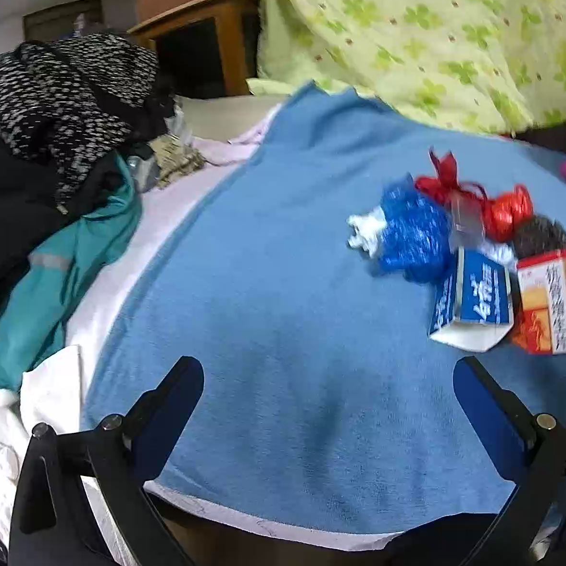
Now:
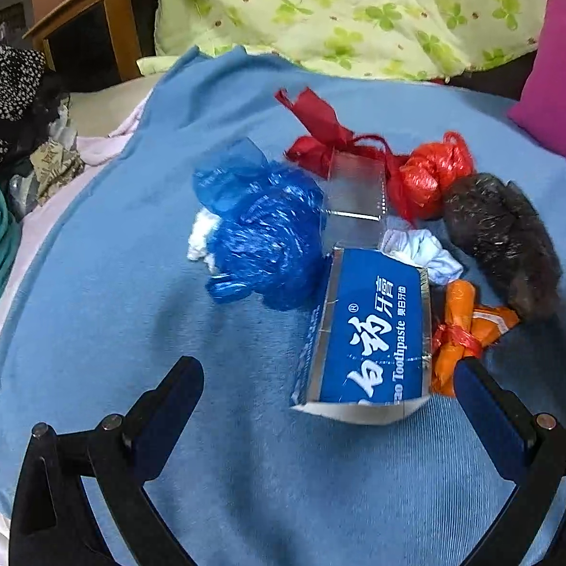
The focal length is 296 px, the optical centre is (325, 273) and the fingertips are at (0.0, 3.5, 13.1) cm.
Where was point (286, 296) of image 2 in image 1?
[428, 272]
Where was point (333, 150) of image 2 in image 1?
[449, 190]
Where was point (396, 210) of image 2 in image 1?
[486, 234]
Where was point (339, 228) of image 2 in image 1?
[457, 237]
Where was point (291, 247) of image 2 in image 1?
[439, 241]
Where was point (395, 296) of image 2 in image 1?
[492, 275]
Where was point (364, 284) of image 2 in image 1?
[476, 267]
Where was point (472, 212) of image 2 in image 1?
[532, 240]
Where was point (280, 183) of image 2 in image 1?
[424, 204]
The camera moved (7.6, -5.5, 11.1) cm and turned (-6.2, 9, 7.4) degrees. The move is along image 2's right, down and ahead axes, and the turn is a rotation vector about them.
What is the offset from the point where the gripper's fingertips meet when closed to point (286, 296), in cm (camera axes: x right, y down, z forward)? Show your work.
Match in image 1: (428, 272)
Lens distortion: small
With the camera's turn undone = (428, 272) rotated by (6.2, -9, -7.4) degrees = (376, 231)
Parallax in x = 376 − 286 = 90 px
Pixels from centre = 376 − 325 = 51 px
Depth = (focal length × move right − pixels from centre × move ahead) / parallax = (296 × 7.6 − 51 × 11.1) / 90 = (2249.6 − 566.1) / 90 = 1683.5 / 90 = 18.7 cm
Right of the camera = (x − centre x) × depth / focal length = (286 − 325) × 18.7 / 296 = -2.5 cm
Down from the camera = (y − centre y) × depth / focal length = (296 − 273) × 18.7 / 296 = 1.5 cm
From the fingertips = (right, down, depth) − fingertips = (-2.5, 1.5, 18.7) − (0.0, 3.5, 13.1) = (-2.5, -2.0, 5.6) cm
If I closed now, would that point be between the fingertips? no
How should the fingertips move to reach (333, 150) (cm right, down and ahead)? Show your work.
Match in image 1: (449, 190)
Lens distortion: too large to triangulate
Depth by eye ≈ 23.0 cm
Right of the camera ≈ 0.6 cm
Down from the camera ≈ -10.2 cm
From the fingertips = (right, down, depth) − fingertips = (0.6, -10.2, 23.0) − (0.0, 3.5, 13.1) = (0.6, -13.7, 9.9) cm
If I closed now, would that point be between the fingertips? no
